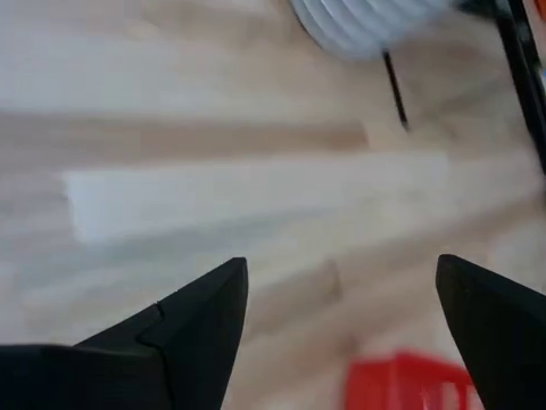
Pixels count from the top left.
To point right at the red basket near x=389, y=380, I need to shift 2 inches right and 6 inches down.
Looking down the gripper's axis, the fingertips are behind the red basket near x=389, y=380 by 4 inches.
